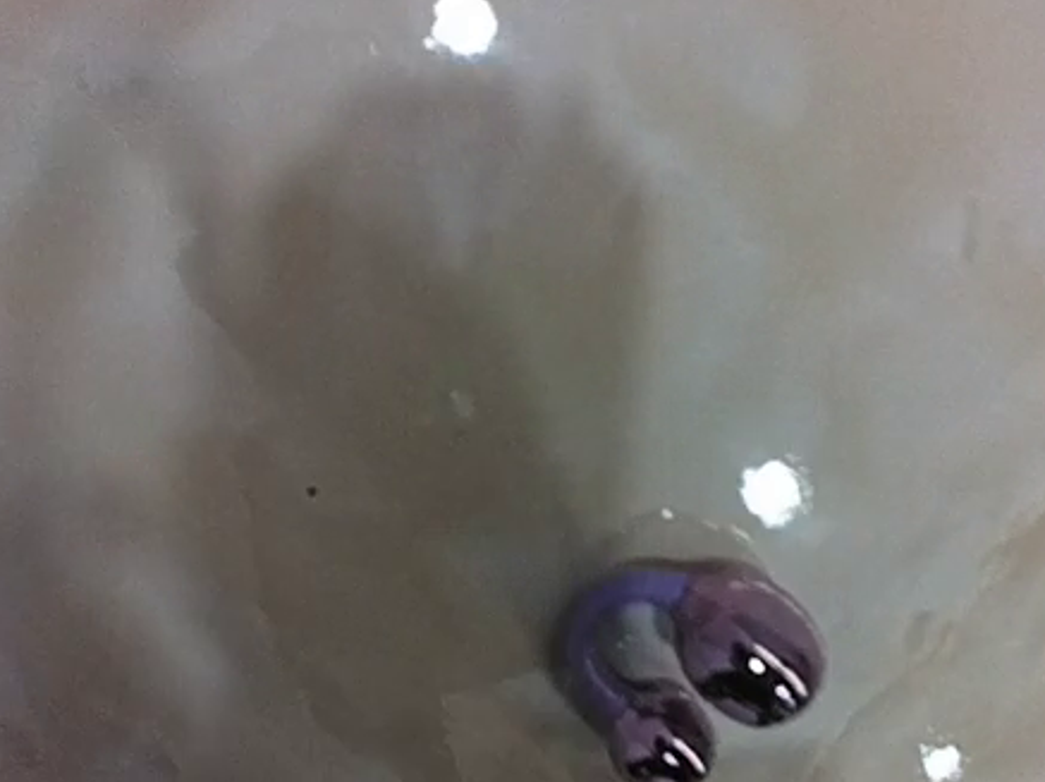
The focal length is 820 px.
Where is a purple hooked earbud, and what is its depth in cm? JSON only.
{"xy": [747, 646], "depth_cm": 8.3}
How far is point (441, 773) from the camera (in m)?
0.099
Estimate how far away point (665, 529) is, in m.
0.091
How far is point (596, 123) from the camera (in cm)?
7.3
